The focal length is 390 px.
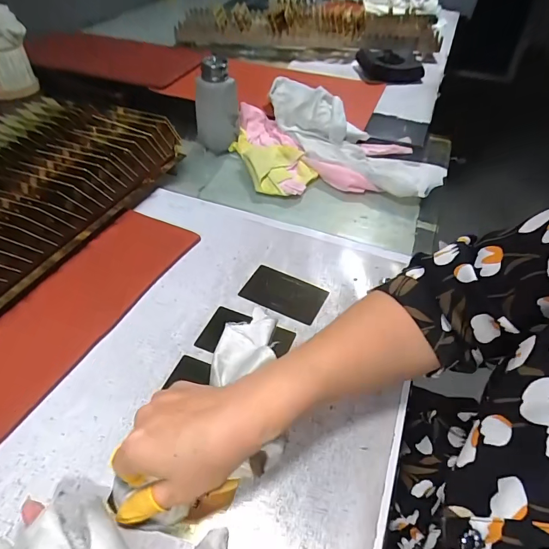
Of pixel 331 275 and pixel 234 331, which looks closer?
pixel 234 331

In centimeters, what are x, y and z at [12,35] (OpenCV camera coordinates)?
(-47.8, -43.8, 71.9)

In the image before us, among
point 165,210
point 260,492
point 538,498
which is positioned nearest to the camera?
point 538,498

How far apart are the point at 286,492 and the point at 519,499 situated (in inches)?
6.46

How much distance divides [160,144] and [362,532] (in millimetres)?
468

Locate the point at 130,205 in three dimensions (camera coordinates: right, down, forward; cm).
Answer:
(-18.7, -9.0, 51.2)

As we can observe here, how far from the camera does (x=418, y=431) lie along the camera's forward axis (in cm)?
44.9

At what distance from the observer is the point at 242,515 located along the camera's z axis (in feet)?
0.90

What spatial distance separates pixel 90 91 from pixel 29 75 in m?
0.12

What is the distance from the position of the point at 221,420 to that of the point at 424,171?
49.5cm

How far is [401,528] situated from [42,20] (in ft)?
5.33

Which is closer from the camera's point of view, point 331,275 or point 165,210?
point 331,275

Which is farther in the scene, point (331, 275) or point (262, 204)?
point (262, 204)

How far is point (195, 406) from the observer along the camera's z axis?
0.26 metres

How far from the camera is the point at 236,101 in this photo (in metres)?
0.60

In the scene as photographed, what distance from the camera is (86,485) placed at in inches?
11.28

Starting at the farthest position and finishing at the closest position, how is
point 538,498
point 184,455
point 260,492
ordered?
point 260,492, point 184,455, point 538,498

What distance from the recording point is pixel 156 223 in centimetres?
49.6

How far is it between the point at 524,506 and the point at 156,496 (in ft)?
0.68

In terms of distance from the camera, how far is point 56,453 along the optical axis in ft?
0.99

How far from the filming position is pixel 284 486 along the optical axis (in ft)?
0.95

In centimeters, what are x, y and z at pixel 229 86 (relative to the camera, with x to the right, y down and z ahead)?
(-6.7, -27.6, 57.6)

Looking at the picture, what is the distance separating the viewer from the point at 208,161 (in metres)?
0.62
